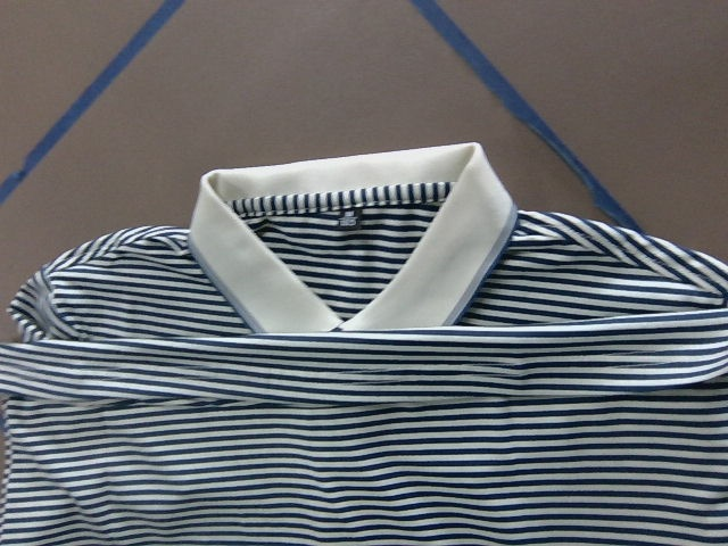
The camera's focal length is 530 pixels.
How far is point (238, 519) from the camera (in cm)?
32.3
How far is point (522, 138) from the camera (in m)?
0.285
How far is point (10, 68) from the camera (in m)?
0.354
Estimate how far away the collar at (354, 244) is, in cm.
30.7
